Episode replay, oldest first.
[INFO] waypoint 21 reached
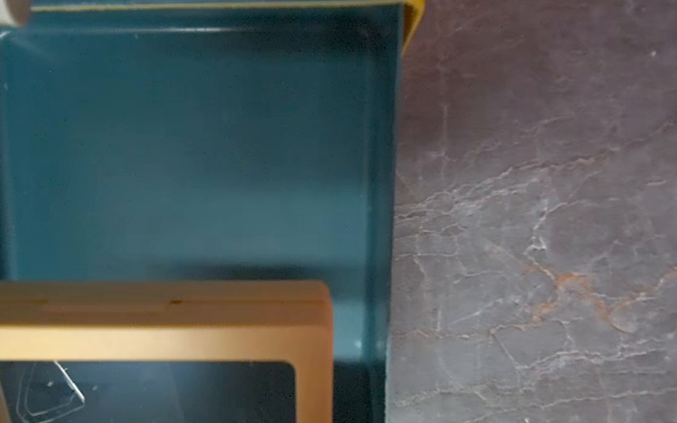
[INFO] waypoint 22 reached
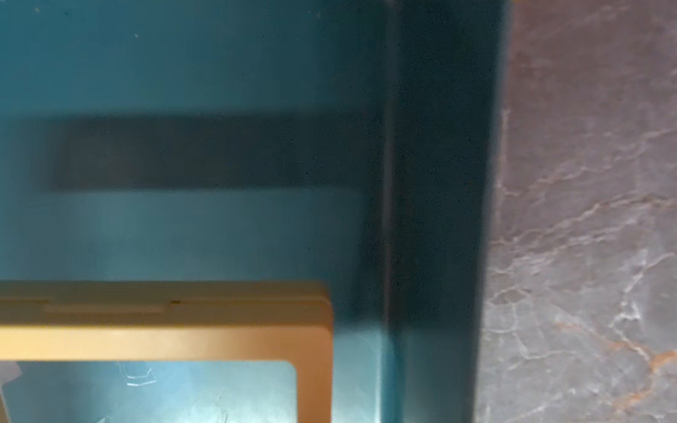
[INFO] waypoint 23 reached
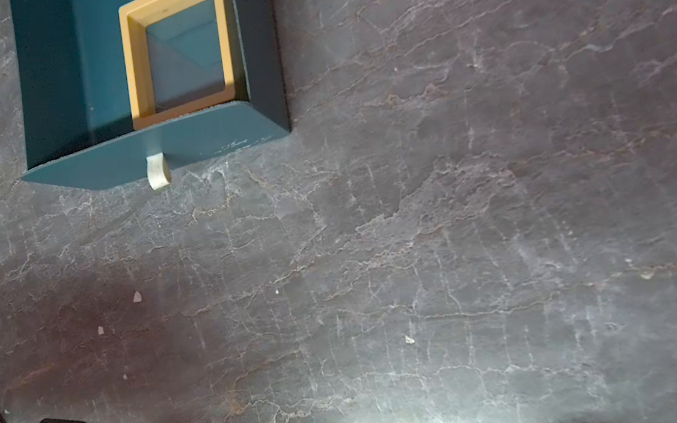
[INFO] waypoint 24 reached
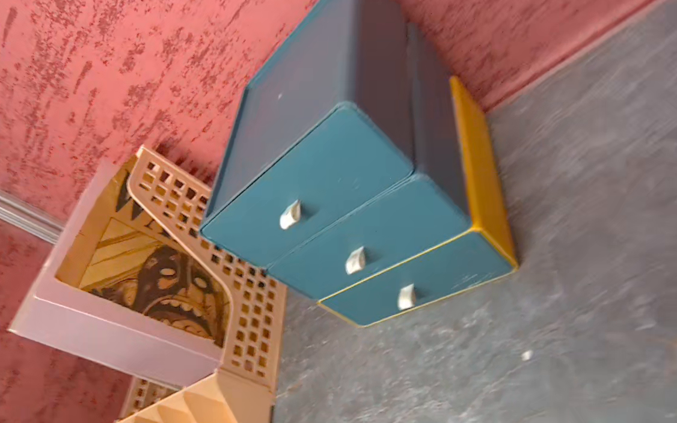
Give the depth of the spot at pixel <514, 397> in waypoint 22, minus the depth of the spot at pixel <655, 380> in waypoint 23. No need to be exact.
-80 mm
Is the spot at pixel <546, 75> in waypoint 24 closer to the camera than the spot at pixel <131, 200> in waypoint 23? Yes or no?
No
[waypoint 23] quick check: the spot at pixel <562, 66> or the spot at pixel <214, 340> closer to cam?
The spot at pixel <562, 66>
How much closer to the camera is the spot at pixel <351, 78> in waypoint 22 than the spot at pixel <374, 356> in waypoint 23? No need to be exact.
138 mm
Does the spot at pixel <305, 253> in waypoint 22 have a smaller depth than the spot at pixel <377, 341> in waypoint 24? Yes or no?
Yes
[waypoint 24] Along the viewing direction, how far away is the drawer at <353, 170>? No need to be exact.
293 mm
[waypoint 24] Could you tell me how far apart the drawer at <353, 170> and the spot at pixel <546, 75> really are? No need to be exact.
298 mm
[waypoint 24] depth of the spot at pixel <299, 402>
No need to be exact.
482 mm
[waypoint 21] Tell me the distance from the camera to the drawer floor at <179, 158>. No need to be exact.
190 mm
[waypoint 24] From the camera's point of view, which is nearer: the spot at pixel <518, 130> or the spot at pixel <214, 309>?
The spot at pixel <518, 130>
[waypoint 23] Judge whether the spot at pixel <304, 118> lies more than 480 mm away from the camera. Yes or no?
No
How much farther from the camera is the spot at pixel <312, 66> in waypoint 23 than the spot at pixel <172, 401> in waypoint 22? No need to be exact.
168 mm
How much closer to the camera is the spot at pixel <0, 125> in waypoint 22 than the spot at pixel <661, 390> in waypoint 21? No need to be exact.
85 mm
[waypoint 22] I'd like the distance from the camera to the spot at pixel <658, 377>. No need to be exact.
139 mm
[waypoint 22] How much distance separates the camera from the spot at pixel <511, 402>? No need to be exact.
136 mm
